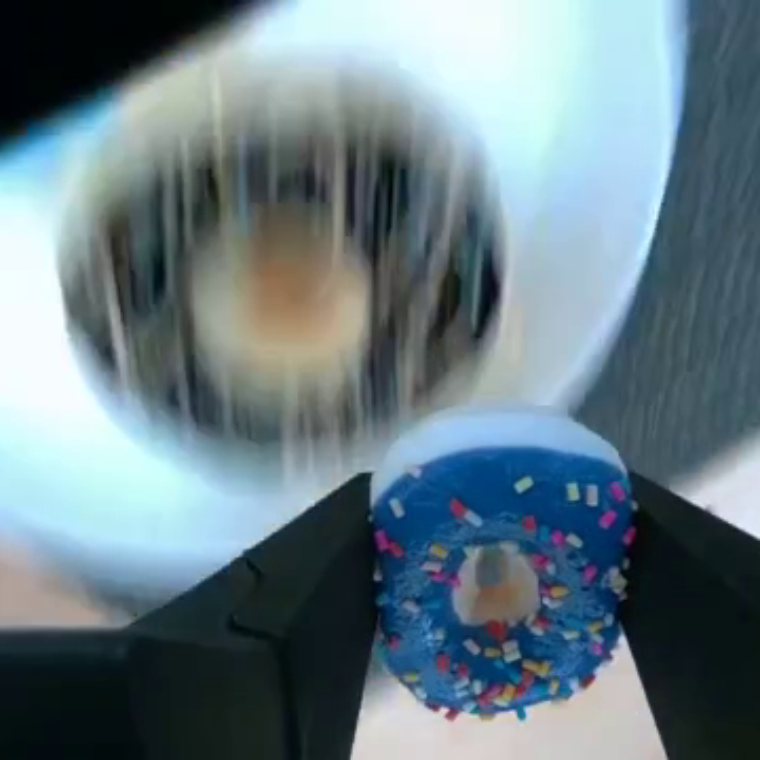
Operator: Would the blue sprinkled donut get closer to the centre if the camera's view shifted left?
Robot: no
Operator: If the photo were rotated 180 degrees, which side would the blue sprinkled donut end up on, right or left?
Robot: left
